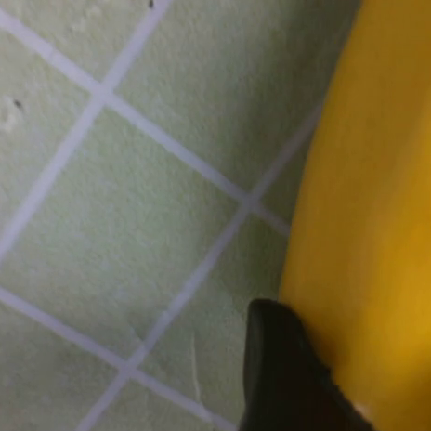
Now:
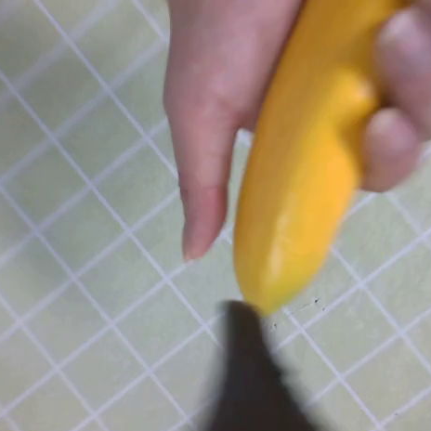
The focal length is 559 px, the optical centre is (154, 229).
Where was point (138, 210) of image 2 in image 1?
out of view
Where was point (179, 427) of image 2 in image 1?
moved
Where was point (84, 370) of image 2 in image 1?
out of view
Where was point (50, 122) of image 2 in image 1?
out of view
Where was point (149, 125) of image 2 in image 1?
out of view
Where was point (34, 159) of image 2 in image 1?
out of view
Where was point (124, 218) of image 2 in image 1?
out of view
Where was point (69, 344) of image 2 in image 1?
out of view
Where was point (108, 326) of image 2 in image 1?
out of view
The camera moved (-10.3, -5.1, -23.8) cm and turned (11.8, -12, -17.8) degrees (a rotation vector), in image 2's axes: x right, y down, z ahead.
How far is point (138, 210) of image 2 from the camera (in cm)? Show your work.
In image 1: out of view, so can't triangulate
Depth: about 37.0 cm
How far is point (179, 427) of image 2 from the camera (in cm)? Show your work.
In image 1: it moved, so can't triangulate
Depth: about 6.6 cm
